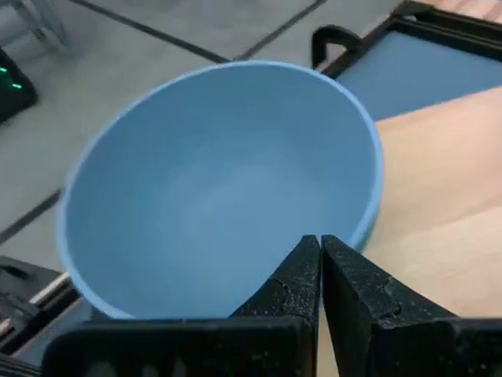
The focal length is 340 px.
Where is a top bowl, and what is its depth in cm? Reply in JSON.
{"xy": [232, 168], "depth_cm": 21.5}
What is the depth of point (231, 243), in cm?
19.8
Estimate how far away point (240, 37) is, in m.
2.334
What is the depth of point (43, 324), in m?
0.393
